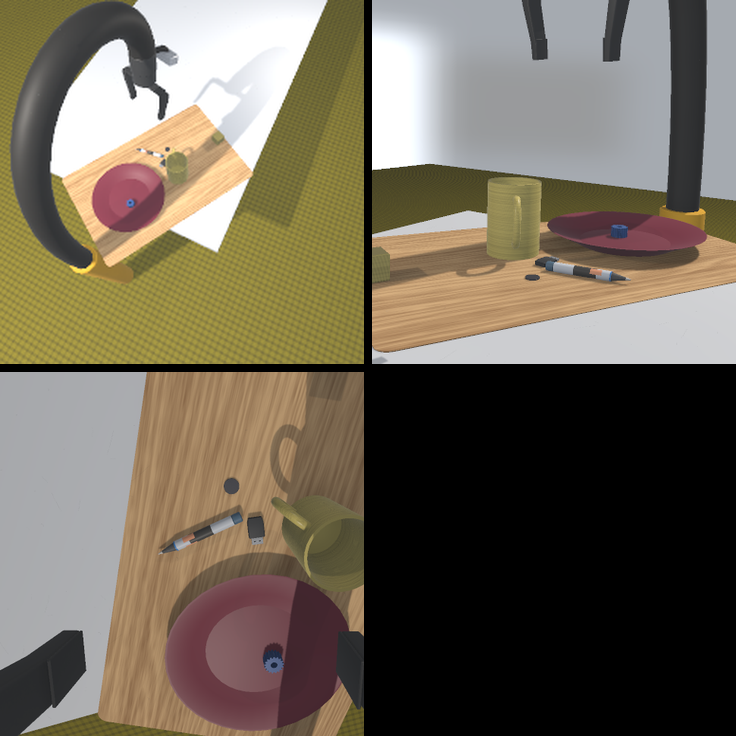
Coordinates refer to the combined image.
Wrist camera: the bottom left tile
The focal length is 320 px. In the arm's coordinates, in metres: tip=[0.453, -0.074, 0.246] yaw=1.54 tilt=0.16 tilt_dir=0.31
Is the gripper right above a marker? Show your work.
Marker: pixel (204, 533)
Where the gripper would land: (212, 513)
Gap right in the image ≈ -0.010 m
Gap up in the image ≈ -0.020 m
Image right, in the arm's axes = (cos(yaw), sin(yaw)) = (cos(1.54), sin(1.54)) = (0.031, 1.000)
Image up, in the arm's axes = (-sin(yaw), cos(yaw)) = (-1.000, 0.031)
Move = gap right × image right + gap up × image up = -0.010 × (0.031, 1.000) + (-0.020) × (-1.000, 0.031) = (0.020, -0.011) m
Target = tip + move = (0.453, -0.074) + (0.020, -0.011) = (0.473, -0.085) m
Length of the move = √(0.020² + (-0.011)²) = 0.023 m
Lined up (within 0.02 m)? 0.023 ≥ 0.02, so no
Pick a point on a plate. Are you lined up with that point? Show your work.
Plate: pixel (237, 645)
Where the gripper would land: (212, 513)
Gap right in the image ≈ 0.031 m
Gap up in the image ≈ -0.187 m
Image right, in the arm's axes = (cos(yaw), sin(yaw)) = (cos(1.54), sin(1.54)) = (0.031, 1.000)
Image up, in the arm's axes = (-sin(yaw), cos(yaw)) = (-1.000, 0.031)
Move = gap right × image right + gap up × image up = 0.031 × (0.031, 1.000) + (-0.187) × (-1.000, 0.031) = (0.188, 0.025) m
Target = tip + move = (0.453, -0.074) + (0.188, 0.025) = (0.641, -0.049) m
Length of the move = √(0.188² + 0.025²) = 0.190 m
Lined up (within 0.02 m)? 0.190 ≥ 0.02, so no
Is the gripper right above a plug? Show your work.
Plug: pixel (256, 530)
Where the gripper would land: (212, 513)
Gap right in the image ≈ 0.052 m
Gap up in the image ≈ -0.018 m
Image right, in the arm's axes = (cos(yaw), sin(yaw)) = (cos(1.54), sin(1.54)) = (0.031, 1.000)
Image up, in the arm's axes = (-sin(yaw), cos(yaw)) = (-1.000, 0.031)
Move = gap right × image right + gap up × image up = 0.052 × (0.031, 1.000) + (-0.018) × (-1.000, 0.031) = (0.020, 0.051) m
Target = tip + move = (0.453, -0.074) + (0.020, 0.051) = (0.473, -0.023) m
Length of the move = √(0.020² + 0.051²) = 0.055 m
Lined up (within 0.02 m)? 0.055 ≥ 0.02, so no
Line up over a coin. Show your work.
Coin: pixel (231, 486)
Where the gripper would land: (212, 513)
Gap right in the image ≈ 0.022 m
Gap up in the image ≈ 0.034 m
Image right, in the arm's axes = (cos(yaw), sin(yaw)) = (cos(1.54), sin(1.54)) = (0.031, 1.000)
Image up, in the arm's axes = (-sin(yaw), cos(yaw)) = (-1.000, 0.031)
Move = gap right × image right + gap up × image up = 0.022 × (0.031, 1.000) + 0.034 × (-1.000, 0.031) = (-0.033, 0.023) m
Target = tip + move = (0.453, -0.074) + (-0.033, 0.023) = (0.420, -0.051) m
Length of the move = √((-0.033)² + 0.023²) = 0.040 m
Lined up before moving (within 0.02 m)? 0.040 ≥ 0.02, so no
